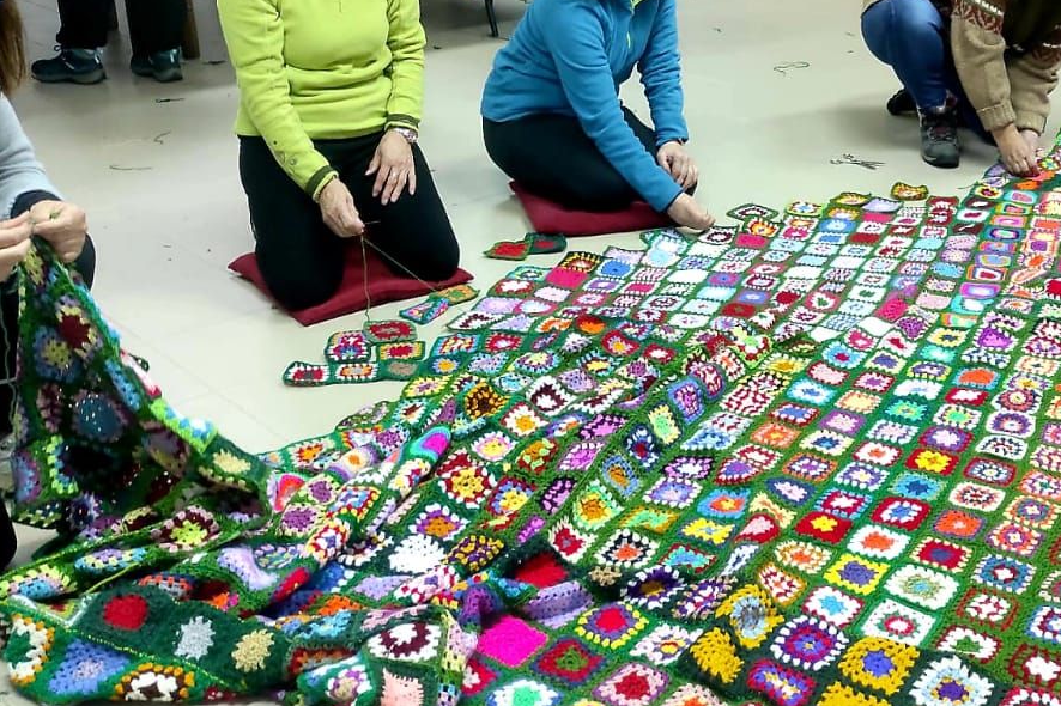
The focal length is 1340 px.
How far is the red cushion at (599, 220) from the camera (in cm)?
310.5
